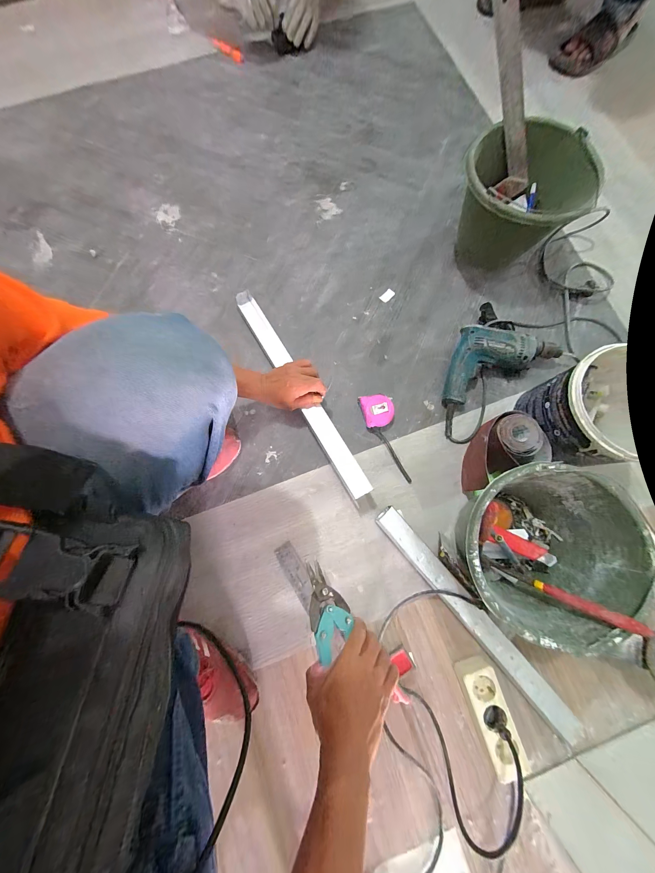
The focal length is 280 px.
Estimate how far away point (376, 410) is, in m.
0.581
